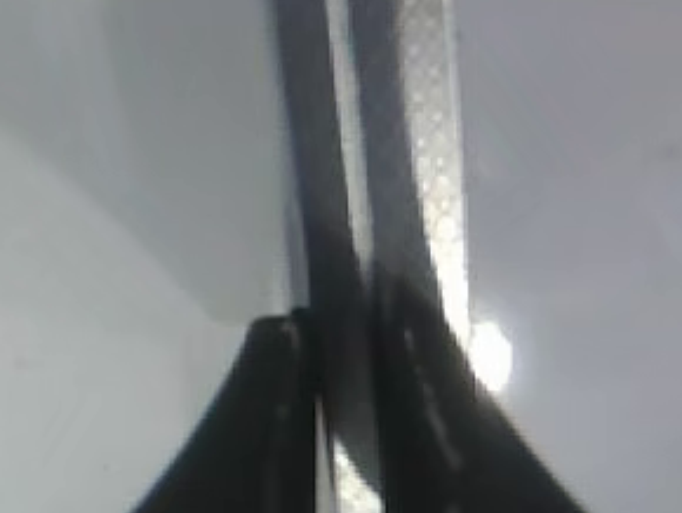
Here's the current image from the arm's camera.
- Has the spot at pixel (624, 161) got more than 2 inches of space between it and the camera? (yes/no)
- Yes.
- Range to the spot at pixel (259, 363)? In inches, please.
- 4.2 inches.
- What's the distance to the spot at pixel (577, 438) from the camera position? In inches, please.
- 6.5 inches.
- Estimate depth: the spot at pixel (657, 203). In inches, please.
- 5.8 inches.
